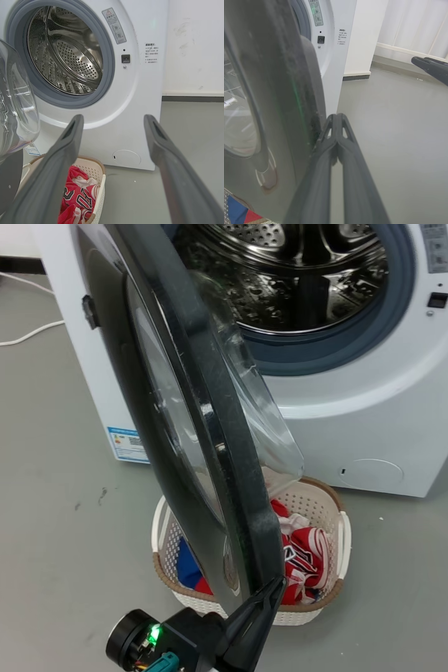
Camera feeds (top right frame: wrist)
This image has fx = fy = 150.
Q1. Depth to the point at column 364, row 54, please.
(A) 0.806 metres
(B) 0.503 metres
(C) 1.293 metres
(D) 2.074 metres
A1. C

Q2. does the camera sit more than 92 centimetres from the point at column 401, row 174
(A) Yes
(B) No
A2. B

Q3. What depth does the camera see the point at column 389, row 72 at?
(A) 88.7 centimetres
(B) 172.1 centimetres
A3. B

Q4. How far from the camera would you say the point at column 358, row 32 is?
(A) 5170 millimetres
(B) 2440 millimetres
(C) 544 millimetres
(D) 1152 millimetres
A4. D

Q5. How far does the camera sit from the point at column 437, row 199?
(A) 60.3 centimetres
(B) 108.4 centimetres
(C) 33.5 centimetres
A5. A

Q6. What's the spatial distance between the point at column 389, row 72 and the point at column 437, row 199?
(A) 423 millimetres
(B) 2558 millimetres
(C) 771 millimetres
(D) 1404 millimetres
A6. D

